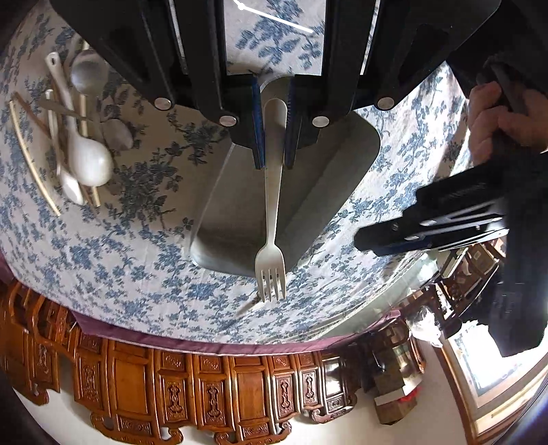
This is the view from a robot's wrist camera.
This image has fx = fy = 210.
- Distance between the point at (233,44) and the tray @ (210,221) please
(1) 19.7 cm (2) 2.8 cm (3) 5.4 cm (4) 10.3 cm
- 1
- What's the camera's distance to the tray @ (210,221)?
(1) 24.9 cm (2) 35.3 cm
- 1
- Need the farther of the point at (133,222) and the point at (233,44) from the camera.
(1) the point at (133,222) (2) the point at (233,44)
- 1
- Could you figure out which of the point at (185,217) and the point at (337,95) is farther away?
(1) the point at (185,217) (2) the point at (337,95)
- 1
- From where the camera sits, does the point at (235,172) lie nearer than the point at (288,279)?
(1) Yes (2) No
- 1
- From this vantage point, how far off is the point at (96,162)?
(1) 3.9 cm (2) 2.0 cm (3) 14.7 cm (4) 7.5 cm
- 3
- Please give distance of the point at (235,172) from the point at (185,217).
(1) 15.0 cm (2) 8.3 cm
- 2
